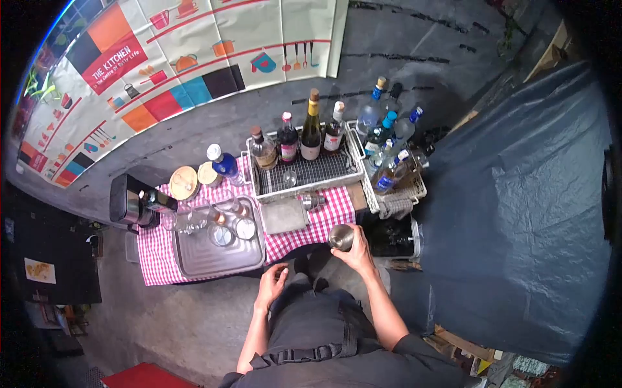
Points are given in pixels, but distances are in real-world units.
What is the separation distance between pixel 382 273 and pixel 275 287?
3.782 ft

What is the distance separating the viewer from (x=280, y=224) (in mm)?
715

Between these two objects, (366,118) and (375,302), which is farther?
(366,118)

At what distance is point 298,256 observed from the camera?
141.5 cm

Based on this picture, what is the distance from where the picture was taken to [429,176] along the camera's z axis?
77.1 centimetres

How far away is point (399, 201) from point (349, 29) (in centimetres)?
59.3

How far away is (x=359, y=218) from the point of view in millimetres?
794

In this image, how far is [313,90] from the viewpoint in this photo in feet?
1.571

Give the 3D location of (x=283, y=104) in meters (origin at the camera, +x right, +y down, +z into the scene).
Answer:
(-0.099, -0.311, 0.637)

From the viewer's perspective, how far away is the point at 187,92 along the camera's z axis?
0.435m

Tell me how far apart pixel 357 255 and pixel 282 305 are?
26.3cm

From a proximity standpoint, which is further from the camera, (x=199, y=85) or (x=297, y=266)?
(x=297, y=266)

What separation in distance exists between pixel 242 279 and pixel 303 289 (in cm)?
96.1

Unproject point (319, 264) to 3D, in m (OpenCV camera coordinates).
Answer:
(0.052, 0.505, 1.389)

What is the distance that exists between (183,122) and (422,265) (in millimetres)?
1255

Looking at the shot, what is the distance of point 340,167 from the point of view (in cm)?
80.6

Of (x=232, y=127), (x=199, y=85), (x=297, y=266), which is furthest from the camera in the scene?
(x=297, y=266)

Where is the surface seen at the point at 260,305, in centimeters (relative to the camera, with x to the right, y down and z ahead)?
(-14.8, 31.7, 49.4)

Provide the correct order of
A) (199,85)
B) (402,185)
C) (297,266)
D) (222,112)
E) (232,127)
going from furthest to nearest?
1. (297,266)
2. (402,185)
3. (232,127)
4. (222,112)
5. (199,85)

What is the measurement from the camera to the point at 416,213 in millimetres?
899

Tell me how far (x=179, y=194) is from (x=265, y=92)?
1.844 ft

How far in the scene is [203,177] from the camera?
75.0 centimetres

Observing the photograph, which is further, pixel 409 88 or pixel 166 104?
pixel 409 88
